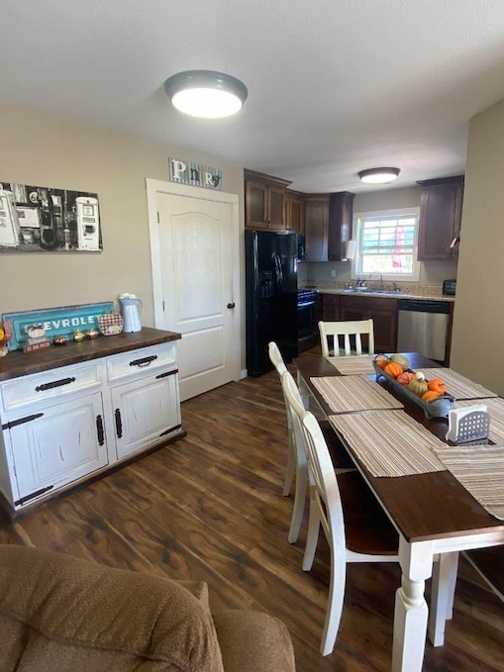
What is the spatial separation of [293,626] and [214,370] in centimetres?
248

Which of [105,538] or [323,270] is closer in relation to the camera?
[105,538]

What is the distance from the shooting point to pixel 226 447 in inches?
105

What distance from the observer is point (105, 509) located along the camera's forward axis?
210 centimetres

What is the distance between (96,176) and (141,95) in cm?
79

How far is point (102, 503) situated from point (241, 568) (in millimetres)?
948

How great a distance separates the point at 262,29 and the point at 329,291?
3881 mm

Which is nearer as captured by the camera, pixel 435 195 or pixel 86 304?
pixel 86 304

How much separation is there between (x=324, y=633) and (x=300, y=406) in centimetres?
83

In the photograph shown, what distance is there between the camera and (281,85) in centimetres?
180

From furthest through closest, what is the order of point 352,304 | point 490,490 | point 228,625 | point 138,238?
point 352,304
point 138,238
point 490,490
point 228,625

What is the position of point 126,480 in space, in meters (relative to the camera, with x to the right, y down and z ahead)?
(-0.79, 0.91, 2.34)

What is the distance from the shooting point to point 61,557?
2.19 feet

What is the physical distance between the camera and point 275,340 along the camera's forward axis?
420 centimetres

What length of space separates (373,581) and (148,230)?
109 inches

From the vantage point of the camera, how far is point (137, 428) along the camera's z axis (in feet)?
8.29

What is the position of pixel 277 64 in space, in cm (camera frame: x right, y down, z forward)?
(13, -136, 160)

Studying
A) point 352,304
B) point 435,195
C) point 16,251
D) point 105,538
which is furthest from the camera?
point 352,304

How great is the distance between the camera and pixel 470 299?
239cm

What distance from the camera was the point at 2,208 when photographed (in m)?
2.14

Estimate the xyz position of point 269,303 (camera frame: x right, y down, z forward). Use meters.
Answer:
(0.22, -0.40, 3.99)

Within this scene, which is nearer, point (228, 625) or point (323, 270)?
point (228, 625)

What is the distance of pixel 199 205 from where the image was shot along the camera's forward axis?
10.5 ft
